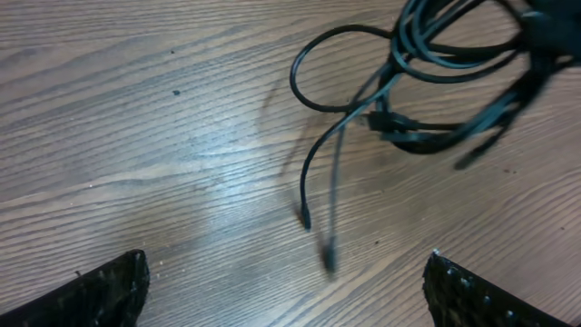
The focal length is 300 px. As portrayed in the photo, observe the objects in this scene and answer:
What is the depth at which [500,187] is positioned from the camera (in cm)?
39.9

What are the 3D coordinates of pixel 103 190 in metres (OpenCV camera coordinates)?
(-0.159, 0.022, 0.248)

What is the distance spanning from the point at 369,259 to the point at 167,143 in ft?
0.787

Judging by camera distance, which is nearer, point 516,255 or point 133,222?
point 133,222

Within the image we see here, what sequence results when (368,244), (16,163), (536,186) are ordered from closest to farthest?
(16,163) < (368,244) < (536,186)

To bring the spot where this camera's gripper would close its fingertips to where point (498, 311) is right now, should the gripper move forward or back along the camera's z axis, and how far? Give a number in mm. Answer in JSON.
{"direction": "back", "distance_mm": 32}

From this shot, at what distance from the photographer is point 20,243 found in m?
0.226

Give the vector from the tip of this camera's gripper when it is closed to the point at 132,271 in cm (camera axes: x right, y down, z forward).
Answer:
(-4.5, -0.2, -1.0)

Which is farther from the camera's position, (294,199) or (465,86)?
(465,86)

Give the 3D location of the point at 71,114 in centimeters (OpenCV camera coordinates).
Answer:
(-18.6, -4.1, 24.7)

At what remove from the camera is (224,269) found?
27.2cm

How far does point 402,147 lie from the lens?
1.157 ft

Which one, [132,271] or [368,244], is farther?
[368,244]

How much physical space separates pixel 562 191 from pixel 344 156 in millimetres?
370

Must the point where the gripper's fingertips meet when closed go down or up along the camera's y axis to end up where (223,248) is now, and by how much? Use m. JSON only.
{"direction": "down", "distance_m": 0.045}

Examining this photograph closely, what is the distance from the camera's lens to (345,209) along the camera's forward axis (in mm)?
319

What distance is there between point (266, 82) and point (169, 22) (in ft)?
0.354

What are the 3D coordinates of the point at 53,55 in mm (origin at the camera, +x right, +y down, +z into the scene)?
(-202, -92, 248)

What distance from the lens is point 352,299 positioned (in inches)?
12.20

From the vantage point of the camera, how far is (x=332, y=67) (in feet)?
1.100

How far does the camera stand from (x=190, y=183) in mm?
271

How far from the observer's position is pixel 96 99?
0.834 ft

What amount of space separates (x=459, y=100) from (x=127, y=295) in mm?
431

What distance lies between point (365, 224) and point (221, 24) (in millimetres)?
260

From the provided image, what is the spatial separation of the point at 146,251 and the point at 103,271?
199 mm

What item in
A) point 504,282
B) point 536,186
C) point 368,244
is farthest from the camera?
point 536,186

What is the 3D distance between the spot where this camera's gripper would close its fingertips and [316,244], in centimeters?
21.6
